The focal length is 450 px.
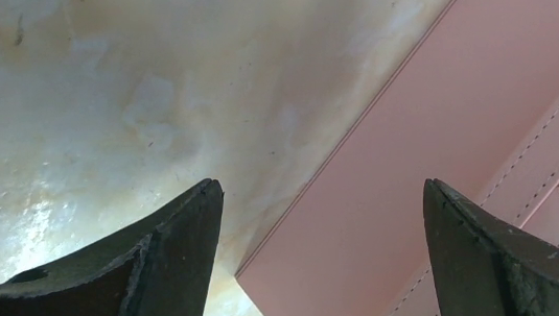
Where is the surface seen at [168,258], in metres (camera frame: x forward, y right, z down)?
(0.104, -0.024, 0.022)

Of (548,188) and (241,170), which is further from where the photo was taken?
(241,170)

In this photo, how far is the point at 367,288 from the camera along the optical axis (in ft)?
0.640

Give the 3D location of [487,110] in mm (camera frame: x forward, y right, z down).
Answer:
(187, 90, -21)

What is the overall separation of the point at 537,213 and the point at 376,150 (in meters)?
0.079

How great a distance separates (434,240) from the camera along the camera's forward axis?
0.432ft

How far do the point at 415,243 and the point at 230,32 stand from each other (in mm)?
115

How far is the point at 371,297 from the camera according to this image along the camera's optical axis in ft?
0.632

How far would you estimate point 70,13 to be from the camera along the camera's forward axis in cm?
10.7

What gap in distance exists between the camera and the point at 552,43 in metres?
0.178

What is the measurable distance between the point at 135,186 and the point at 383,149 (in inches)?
4.39

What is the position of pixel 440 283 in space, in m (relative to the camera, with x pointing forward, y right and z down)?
(0.125, 0.045, 0.035)

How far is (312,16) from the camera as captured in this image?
0.519ft

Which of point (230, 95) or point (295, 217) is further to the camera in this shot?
point (295, 217)

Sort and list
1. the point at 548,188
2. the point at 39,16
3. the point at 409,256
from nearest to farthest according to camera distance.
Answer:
the point at 39,16
the point at 548,188
the point at 409,256

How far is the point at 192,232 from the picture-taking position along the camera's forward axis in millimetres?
120

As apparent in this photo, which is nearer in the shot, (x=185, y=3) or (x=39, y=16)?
(x=39, y=16)

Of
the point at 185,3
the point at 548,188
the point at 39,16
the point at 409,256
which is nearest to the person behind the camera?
the point at 39,16

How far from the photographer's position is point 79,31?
0.366 feet

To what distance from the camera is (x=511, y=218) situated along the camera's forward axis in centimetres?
15.4

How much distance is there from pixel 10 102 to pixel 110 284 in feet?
0.200

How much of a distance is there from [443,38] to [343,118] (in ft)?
0.205

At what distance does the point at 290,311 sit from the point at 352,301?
0.111 feet
